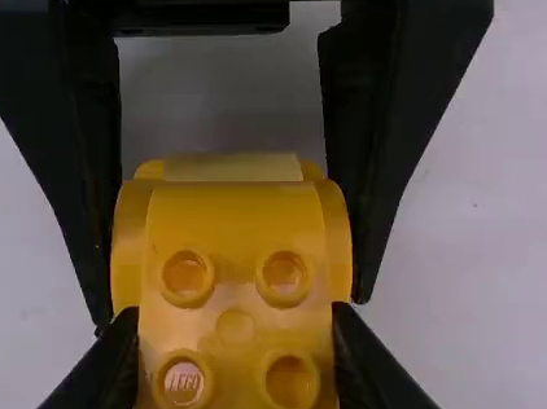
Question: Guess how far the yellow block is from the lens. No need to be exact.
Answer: 0.09m

